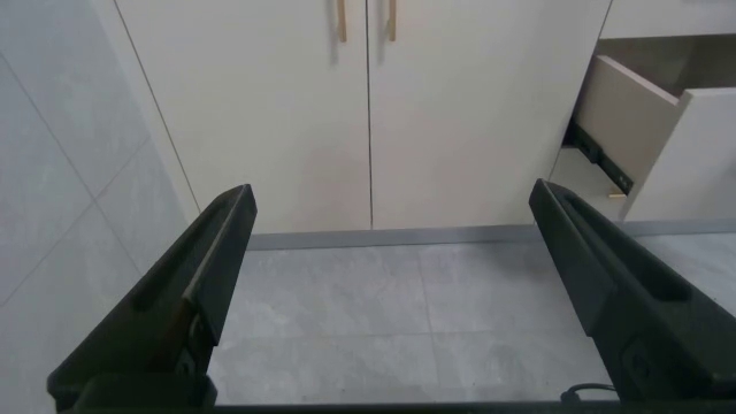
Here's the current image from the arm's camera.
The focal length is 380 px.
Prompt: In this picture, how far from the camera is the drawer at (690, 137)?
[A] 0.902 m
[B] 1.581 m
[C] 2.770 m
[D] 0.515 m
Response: [D] 0.515 m

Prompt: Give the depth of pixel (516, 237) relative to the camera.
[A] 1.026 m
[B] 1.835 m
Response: [A] 1.026 m

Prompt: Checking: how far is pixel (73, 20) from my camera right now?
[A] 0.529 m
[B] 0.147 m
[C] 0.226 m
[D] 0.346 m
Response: [A] 0.529 m

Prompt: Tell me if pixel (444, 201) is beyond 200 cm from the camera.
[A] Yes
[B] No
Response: [B] No

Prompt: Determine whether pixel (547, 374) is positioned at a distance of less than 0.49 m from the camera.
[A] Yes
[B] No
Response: [B] No

